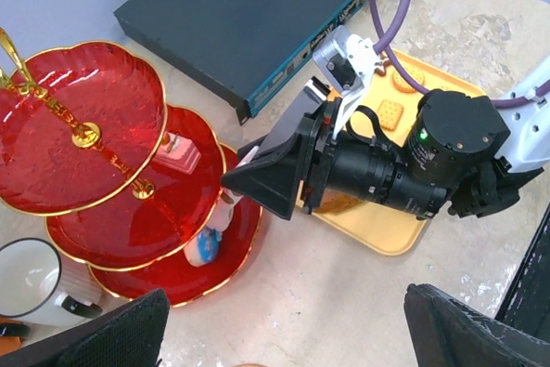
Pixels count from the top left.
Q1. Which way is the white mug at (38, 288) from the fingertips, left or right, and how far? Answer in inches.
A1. Left: 11.7 inches.

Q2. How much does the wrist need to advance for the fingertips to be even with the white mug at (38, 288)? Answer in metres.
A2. 0.163 metres.

